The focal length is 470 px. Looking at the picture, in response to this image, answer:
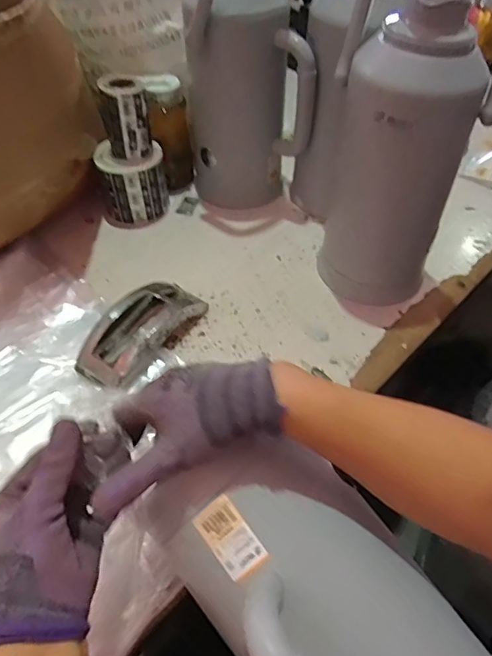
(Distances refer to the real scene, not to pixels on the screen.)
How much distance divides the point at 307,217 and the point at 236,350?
33.5cm

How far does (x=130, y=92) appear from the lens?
682 millimetres

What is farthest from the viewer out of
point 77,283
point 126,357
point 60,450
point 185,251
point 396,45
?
point 185,251

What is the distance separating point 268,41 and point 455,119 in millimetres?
300

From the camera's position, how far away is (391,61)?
1.530 feet

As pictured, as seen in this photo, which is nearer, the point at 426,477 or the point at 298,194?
the point at 426,477

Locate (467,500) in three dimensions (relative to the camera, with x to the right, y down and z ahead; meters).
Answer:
(0.162, 0.125, 0.336)

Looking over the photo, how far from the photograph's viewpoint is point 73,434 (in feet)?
1.147

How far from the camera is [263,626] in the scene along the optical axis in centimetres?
30.1

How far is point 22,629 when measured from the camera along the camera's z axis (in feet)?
0.954

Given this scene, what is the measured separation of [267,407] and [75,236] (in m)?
0.621

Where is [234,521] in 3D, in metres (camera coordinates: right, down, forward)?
(-0.008, 0.143, 0.358)

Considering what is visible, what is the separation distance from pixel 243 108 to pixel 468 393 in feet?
2.648

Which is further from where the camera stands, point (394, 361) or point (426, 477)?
point (394, 361)

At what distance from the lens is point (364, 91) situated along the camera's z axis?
20.14 inches

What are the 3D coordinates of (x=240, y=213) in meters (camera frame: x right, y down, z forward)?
(-0.010, -0.213, 0.858)

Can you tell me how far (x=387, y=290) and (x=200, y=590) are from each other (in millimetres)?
467

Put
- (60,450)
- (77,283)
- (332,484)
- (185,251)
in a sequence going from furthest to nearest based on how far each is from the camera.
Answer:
(185,251) → (77,283) → (332,484) → (60,450)

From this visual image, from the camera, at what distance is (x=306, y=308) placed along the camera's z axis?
0.704 metres

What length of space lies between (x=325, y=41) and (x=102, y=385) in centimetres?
54.7

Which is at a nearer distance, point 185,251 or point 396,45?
point 396,45

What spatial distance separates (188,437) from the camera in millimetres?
329

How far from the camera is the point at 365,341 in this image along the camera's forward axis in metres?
0.658
